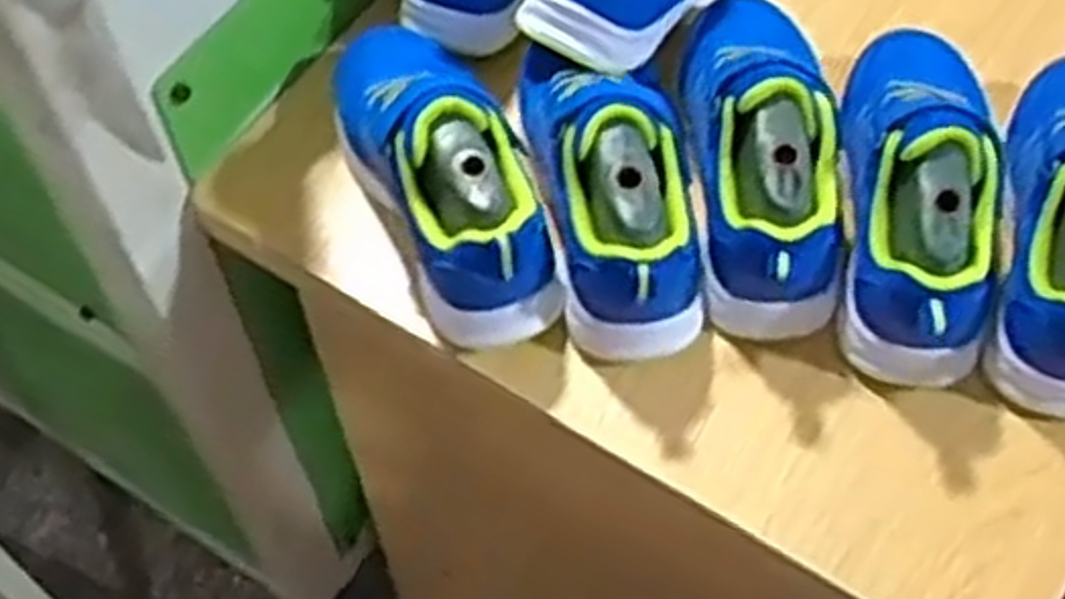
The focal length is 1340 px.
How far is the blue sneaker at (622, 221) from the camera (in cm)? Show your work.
Edge pixels: (550, 50), (612, 361)
Actual span across the view ~ 15.6 cm
Span in the image = sqrt((612 - 550)**2 + (361 - 50)**2) = 317 px
Depth = focal length * actual span / span in the image = 1340 * 15.6 / 317 = 65.9 cm
